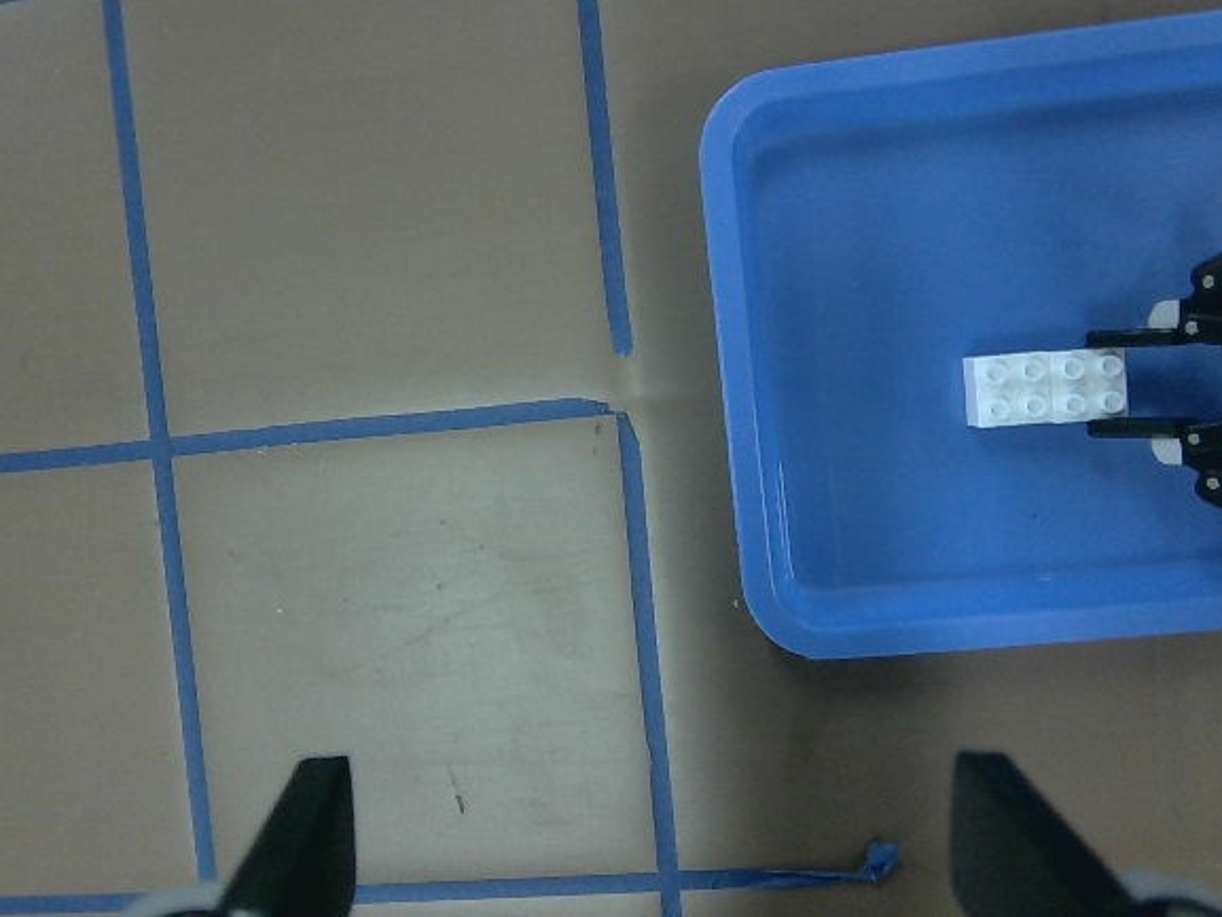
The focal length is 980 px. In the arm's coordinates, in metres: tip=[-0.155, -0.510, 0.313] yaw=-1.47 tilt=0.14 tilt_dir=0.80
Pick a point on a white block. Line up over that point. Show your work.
White block: at (1076, 386)
Going straight down, the gripper lands at: (674, 527)
Error right in the picture ~ 0.178 m
Error up in the picture ~ 0.062 m
Picture right, in the arm's axes = (cos(yaw), sin(yaw)) = (cos(-1.47), sin(-1.47)) = (0.101, -0.995)
Picture up, in the arm's axes = (-sin(yaw), cos(yaw)) = (0.995, 0.101)
Move = error right * picture right + error up * picture up = 0.178 * (0.101, -0.995) + 0.062 * (0.995, 0.101) = (0.080, -0.171) m
New position = tip + move = (-0.155, -0.510) + (0.080, -0.171) = (-0.075, -0.681) m
Distance to move = sqrt(0.080**2 + (-0.171)**2) = 0.189 m
Lined up to begin with (within 0.02 m)? 0.189 >= 0.02, so no
